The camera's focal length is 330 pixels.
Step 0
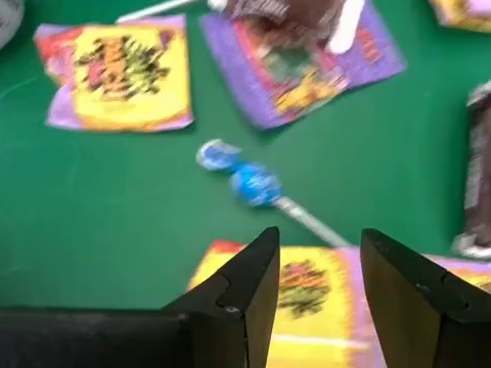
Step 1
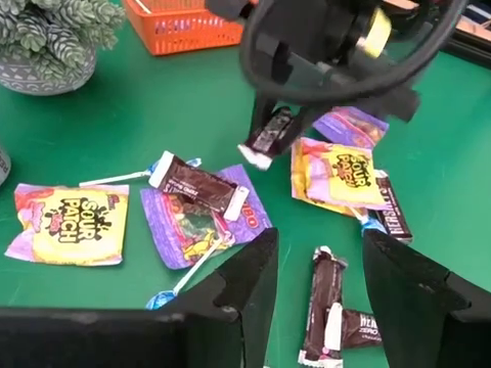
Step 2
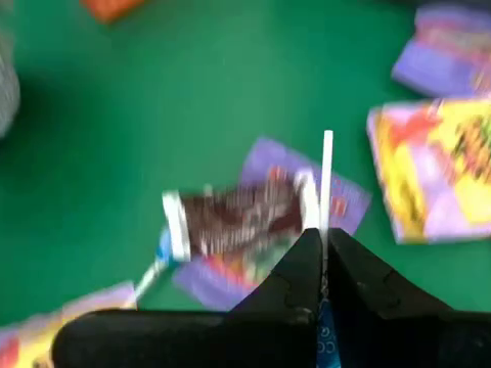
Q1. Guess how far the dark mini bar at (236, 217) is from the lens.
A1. 0.170 m

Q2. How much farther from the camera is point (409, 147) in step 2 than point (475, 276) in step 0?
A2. 0.032 m

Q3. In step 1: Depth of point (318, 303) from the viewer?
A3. 0.239 m

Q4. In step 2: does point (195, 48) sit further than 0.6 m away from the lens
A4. nope

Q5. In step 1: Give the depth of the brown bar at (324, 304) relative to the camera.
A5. 0.237 m

